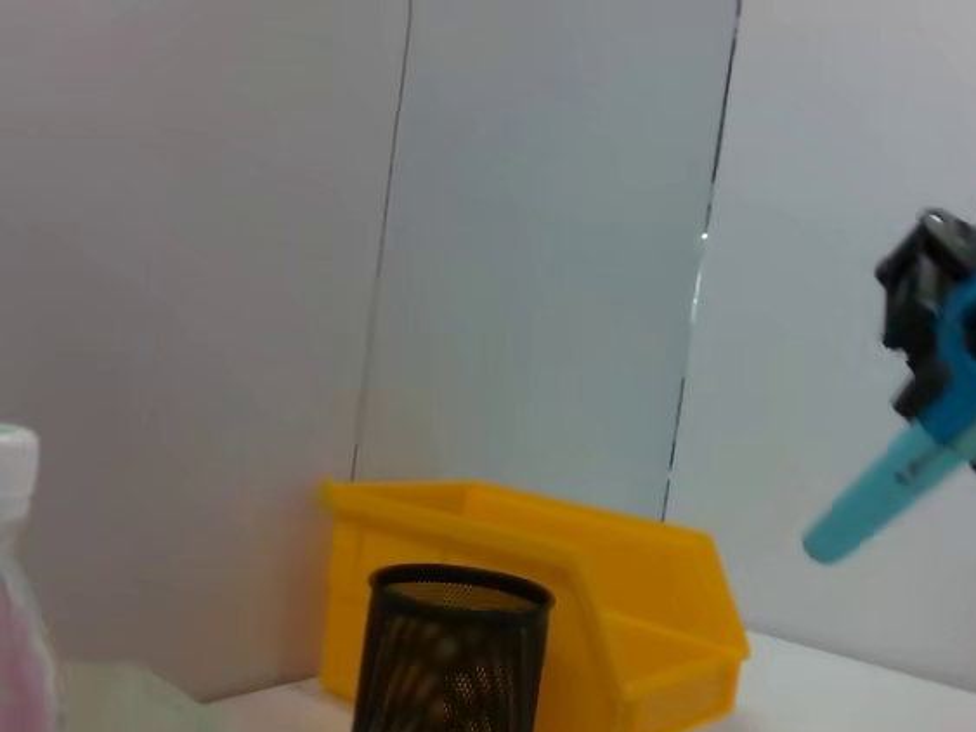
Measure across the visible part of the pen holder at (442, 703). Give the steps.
Physical size ≈ 7.6 cm
Edges: (357, 692), (534, 715)
Size in the image = √((534 − 357)² + (715 − 692)²) = 178 px
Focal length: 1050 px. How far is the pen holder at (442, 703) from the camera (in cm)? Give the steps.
Depth = focal length × physical size ÷ size in the image = 1050 × 7.6 ÷ 178 = 44.8 cm
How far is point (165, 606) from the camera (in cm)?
55.2
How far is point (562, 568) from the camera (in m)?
0.503
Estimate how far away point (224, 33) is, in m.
0.532
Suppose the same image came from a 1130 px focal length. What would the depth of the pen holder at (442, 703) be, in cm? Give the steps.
Depth = focal length × physical size ÷ size in the image = 1130 × 7.6 ÷ 178 = 48.2 cm
